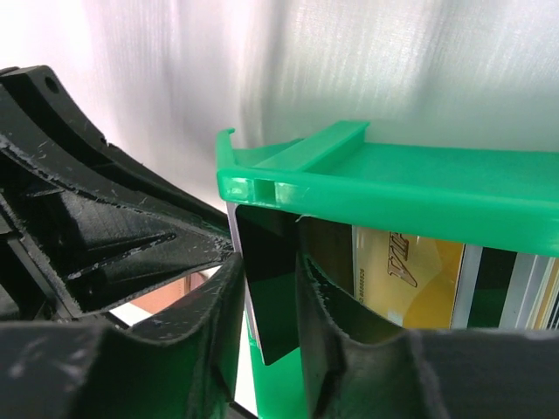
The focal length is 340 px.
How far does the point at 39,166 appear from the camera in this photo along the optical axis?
120mm

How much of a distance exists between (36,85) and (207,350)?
0.448 feet

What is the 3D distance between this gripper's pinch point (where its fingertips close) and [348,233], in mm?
38

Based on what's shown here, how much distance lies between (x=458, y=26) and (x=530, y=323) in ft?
0.35

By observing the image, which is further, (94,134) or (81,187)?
(94,134)

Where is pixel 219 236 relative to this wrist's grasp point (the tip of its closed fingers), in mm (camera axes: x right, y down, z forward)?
(-25, -8, 16)

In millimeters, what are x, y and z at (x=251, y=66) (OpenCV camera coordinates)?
(-14, -72, 169)

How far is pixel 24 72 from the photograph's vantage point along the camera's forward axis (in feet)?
0.44

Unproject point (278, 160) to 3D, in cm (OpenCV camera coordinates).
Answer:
(0.0, -1.7, 11.3)

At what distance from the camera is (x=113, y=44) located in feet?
0.69

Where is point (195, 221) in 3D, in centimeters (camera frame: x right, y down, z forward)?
(-3.9, 0.4, 16.1)

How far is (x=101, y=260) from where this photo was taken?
0.15 metres

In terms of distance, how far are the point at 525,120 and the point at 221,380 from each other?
0.13m

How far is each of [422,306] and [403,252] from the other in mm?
27

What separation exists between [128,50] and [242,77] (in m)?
0.09

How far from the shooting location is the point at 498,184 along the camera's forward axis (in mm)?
97

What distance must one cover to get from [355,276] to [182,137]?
0.437 feet

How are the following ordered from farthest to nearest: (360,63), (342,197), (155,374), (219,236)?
(219,236), (360,63), (342,197), (155,374)

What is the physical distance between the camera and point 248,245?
134mm

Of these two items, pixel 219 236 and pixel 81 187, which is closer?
pixel 81 187

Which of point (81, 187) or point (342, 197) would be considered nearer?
point (342, 197)

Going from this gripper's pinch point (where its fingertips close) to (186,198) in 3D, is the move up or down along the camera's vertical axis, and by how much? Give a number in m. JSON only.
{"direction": "up", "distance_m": 0.027}

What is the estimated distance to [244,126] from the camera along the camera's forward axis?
0.610 feet

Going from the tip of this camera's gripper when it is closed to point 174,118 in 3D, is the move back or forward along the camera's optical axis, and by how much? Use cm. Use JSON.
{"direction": "forward", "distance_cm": 6.1}

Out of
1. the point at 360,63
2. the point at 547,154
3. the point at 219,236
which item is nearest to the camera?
the point at 547,154

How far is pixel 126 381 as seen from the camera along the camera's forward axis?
0.118 ft

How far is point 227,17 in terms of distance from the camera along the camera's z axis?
0.17 metres
